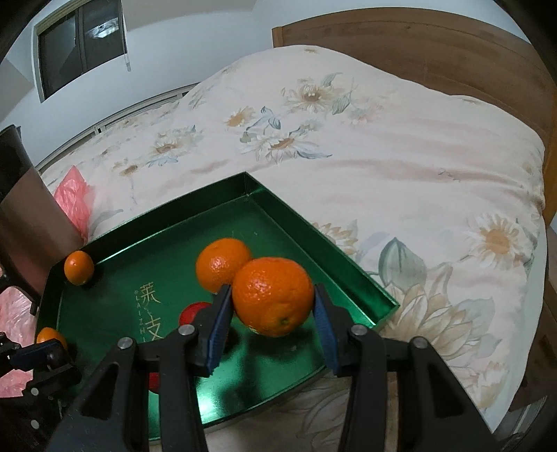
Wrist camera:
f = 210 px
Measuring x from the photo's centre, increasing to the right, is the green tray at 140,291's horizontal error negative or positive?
Negative.
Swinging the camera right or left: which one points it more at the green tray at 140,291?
Left.
